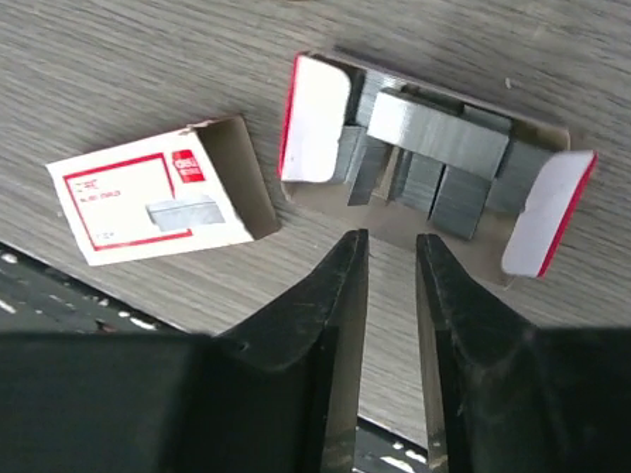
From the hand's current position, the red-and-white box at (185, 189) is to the left.
